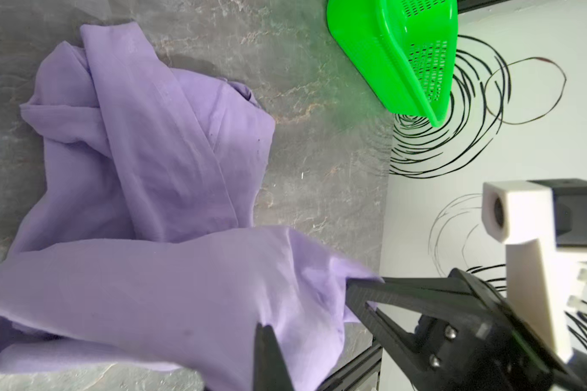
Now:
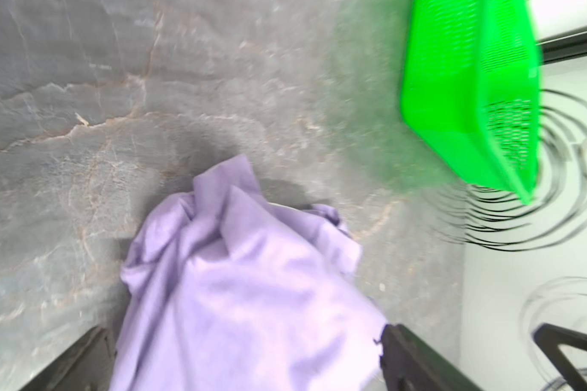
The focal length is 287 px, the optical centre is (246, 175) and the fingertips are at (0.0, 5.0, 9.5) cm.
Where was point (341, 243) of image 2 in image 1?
[253, 113]
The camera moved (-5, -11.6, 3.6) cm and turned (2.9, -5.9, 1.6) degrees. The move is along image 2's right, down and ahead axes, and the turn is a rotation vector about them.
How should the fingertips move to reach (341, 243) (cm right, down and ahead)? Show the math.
Match in image 1: (253, 113)
Lens distortion: small
With the camera's turn undone = (253, 113) rotated by (-2.9, 5.9, -1.6) degrees = (281, 127)
Disparity in y = 127 − 243 = -116 px
Pixels from centre = 127 − 175 = -48 px
Depth = (focal length × move down − pixels from centre × move ahead) ÷ disparity = (287 × (-11.6) − (-48) × 3.6) ÷ (-116) = (-3329.2 − (-172.8)) ÷ (-116) = -3156.4 ÷ (-116) = 27.2 cm
Right of the camera ≈ 9.0 cm
Down from the camera ≈ 6.0 cm
Offset = (right, down, depth) − fingertips = (9.0, 6.0, 27.2) − (0.0, 5.0, 9.5) = (9.0, 1.0, 17.7) cm
Would closing now pinch that exact spot? no
